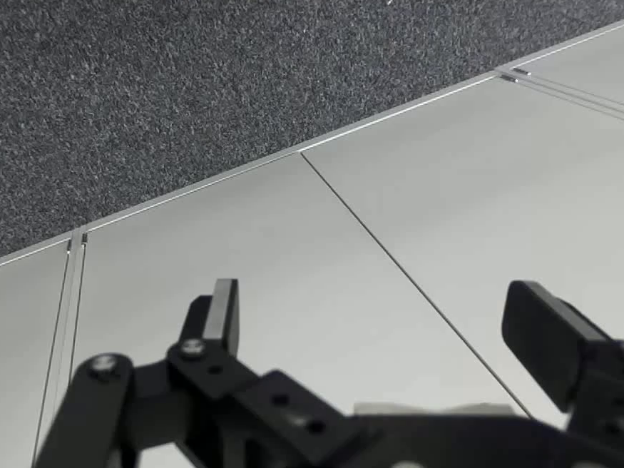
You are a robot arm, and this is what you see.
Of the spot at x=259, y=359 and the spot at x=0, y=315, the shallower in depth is the spot at x=259, y=359.
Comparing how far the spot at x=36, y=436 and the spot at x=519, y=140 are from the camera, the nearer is the spot at x=36, y=436.
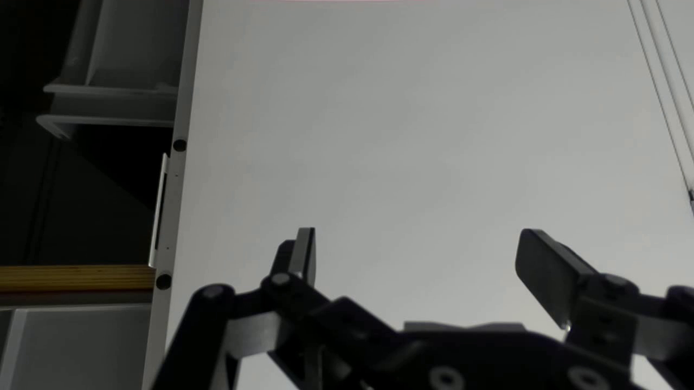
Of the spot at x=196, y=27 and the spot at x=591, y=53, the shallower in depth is the spot at x=196, y=27.
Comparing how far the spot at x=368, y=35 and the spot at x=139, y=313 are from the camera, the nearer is the spot at x=139, y=313.
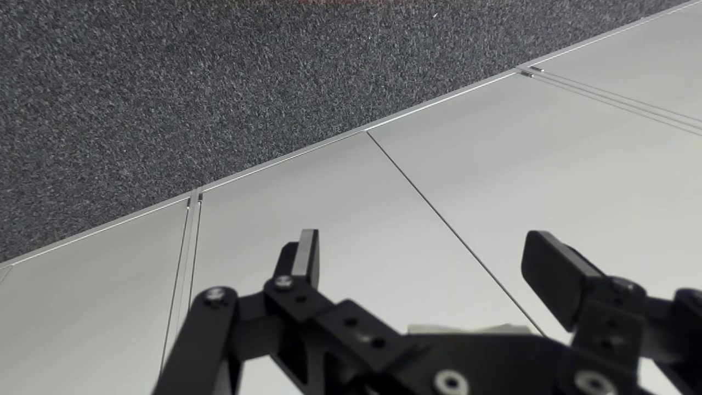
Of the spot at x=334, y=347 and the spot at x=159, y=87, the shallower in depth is the spot at x=334, y=347.
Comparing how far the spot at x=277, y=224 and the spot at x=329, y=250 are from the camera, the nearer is the spot at x=329, y=250.
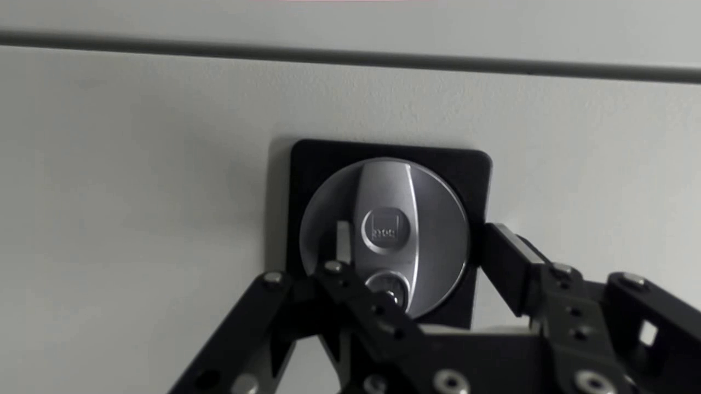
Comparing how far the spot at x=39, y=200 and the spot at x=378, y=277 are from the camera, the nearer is the spot at x=378, y=277.
